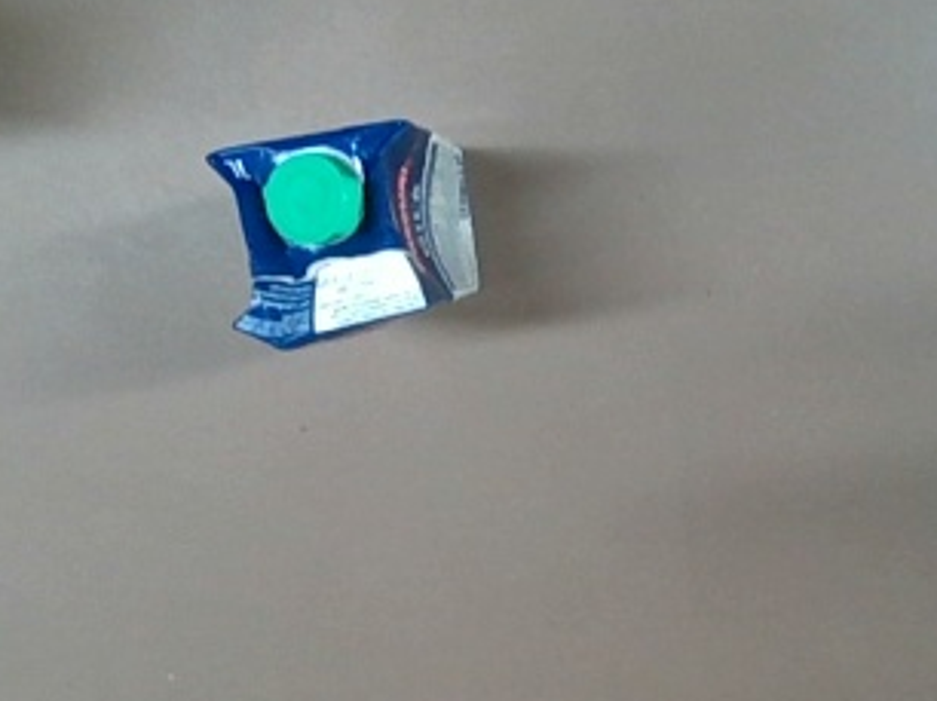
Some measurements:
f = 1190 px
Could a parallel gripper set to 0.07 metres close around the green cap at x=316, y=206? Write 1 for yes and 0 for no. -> 1
